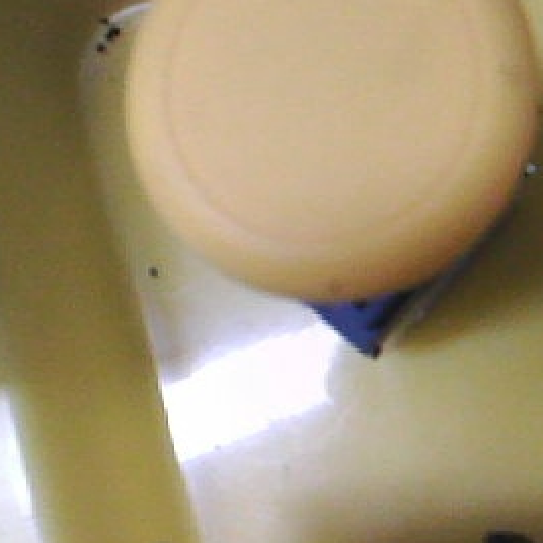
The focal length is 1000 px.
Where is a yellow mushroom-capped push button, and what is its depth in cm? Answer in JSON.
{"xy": [331, 73], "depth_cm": 9.2}
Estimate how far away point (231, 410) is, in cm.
17.0
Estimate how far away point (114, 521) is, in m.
0.155
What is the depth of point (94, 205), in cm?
16.8
